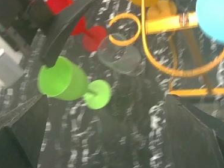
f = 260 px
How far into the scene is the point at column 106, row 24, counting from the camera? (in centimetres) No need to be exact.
The point at column 106, row 24 sits 70 centimetres from the camera.
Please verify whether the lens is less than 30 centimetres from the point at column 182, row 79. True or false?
false
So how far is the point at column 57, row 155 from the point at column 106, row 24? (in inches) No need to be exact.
The point at column 57, row 155 and the point at column 106, row 24 are 14 inches apart.
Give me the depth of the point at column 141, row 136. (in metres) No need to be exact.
The point at column 141, row 136 sits 0.58 metres from the camera.
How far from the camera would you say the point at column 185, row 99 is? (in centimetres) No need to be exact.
The distance from the camera to the point at column 185, row 99 is 55 centimetres.
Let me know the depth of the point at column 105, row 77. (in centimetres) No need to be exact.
The point at column 105, row 77 is at a depth of 66 centimetres.
